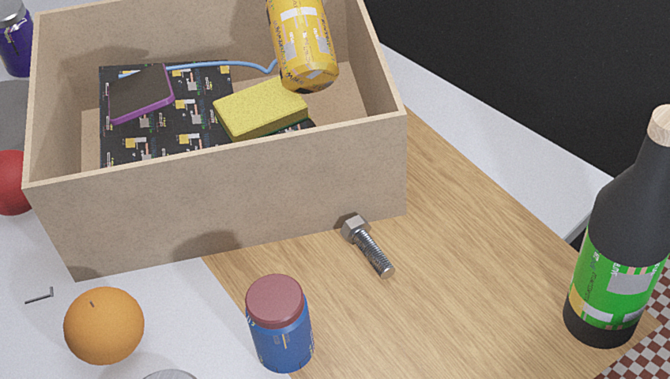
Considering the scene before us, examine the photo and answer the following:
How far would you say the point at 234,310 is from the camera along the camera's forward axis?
876 millimetres

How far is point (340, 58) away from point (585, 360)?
547mm

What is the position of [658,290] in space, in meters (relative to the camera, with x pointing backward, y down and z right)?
(-1.808, 0.233, 0.750)

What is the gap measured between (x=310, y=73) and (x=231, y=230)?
0.20 meters

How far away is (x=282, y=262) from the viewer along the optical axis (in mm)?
913

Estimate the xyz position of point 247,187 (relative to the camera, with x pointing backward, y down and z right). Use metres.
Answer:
(-0.852, -0.002, -0.095)

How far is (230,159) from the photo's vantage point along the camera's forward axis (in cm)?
81.4

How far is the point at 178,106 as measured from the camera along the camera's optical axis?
98.6 centimetres

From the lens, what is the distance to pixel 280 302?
0.75m

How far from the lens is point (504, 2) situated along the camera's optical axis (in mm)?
1334

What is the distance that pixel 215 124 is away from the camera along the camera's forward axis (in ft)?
3.19

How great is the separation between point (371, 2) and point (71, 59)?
74.7 cm

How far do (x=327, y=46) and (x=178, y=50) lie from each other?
264 mm

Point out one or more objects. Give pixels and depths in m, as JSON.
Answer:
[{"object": "bolt", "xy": [366, 245], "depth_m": 0.892}, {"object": "bottle", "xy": [623, 245], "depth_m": 0.684}]

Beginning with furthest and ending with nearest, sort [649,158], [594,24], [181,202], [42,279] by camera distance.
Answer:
[594,24] > [42,279] > [181,202] > [649,158]

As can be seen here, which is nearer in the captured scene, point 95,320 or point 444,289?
point 95,320

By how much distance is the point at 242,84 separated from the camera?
43.88 inches

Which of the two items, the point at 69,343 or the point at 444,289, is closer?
the point at 69,343
